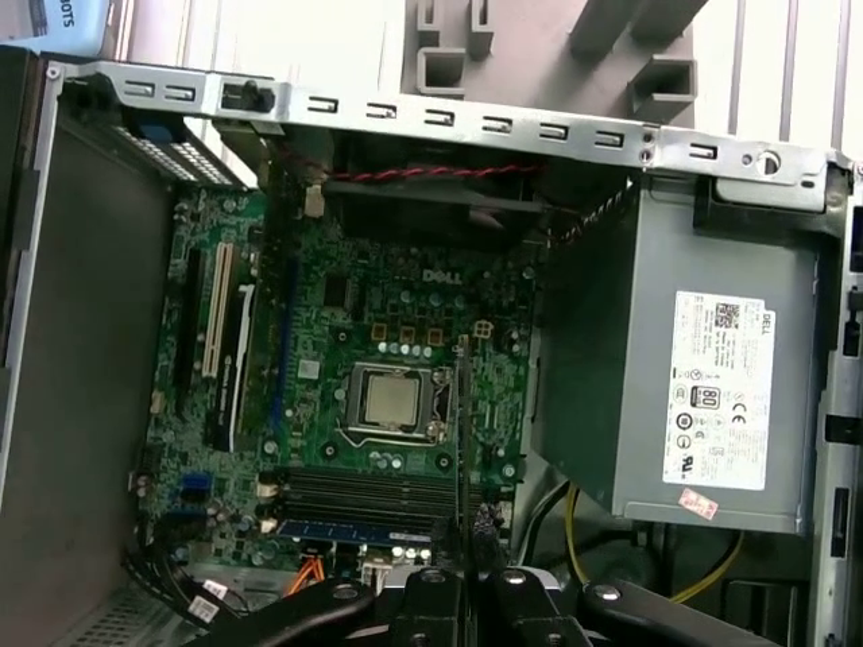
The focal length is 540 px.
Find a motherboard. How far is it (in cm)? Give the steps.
Location: (304, 430)
Edges: (156, 362), (529, 415)
Apparent size = sqrt((529 - 156)^2 + (415 - 362)^2) = 377 px
Physical size ≈ 24.8 cm
Distance = focal length * physical size / apparent size = 540 * 24.8 / 377 = 35.5 cm
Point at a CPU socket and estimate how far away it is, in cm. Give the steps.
Location: (397, 405)
Edges: (347, 403), (448, 410)
Apparent size = sqrt((448 - 347)^2 + (410 - 403)^2) = 101 px
Physical size ≈ 6.6 cm
Distance = focal length * physical size / apparent size = 540 * 6.6 / 101 = 35.3 cm
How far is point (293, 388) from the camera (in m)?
0.351
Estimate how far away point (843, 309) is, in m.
0.210
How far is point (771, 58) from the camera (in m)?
0.387
